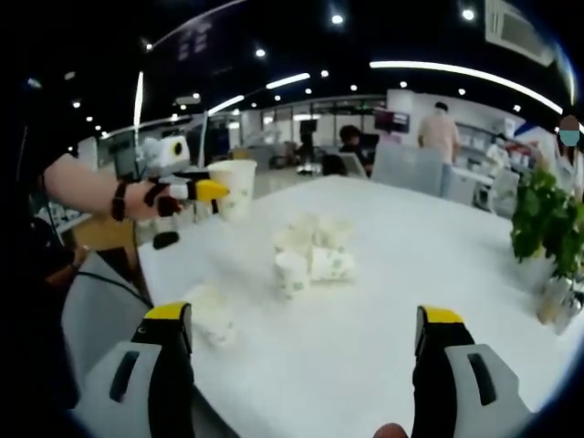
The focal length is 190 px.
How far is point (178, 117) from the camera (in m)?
4.501
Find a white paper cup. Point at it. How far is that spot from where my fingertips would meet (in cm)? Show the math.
Where the fingertips would meet: pixel (317, 301), depth ≈ 12.8 cm
White paper cup: pixel (331, 264), depth ≈ 35.3 cm
Ahead = object depth - fingertip depth = 35.3 - 12.8 = 22.5 cm
Right of the fingertips ≈ 4.4 cm
Down from the fingertips ≈ 2.3 cm
Distance = √(ahead² + right² + down²) = √(22.5² + 4.4² + 2.3²) = 23.0 cm
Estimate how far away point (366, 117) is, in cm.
482.9
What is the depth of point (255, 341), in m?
0.248
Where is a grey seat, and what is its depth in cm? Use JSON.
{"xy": [402, 166], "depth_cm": 102.8}
